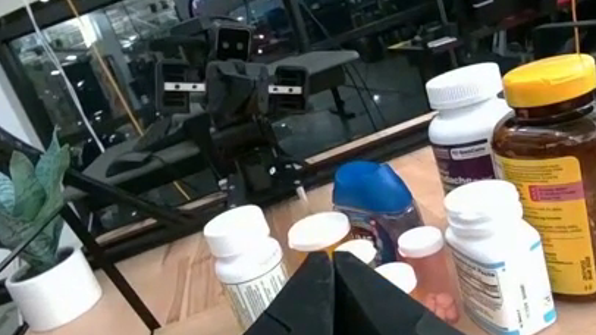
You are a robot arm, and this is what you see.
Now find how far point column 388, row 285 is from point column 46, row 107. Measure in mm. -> About 3911 millimetres apart.
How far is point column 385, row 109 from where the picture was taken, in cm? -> I'd say 367 centimetres.
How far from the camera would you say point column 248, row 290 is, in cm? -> It's roughly 31 centimetres from the lens.
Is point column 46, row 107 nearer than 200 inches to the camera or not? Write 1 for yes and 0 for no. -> 1
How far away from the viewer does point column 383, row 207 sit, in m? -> Depth: 0.32 metres.
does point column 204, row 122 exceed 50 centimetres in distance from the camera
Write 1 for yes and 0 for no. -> 1
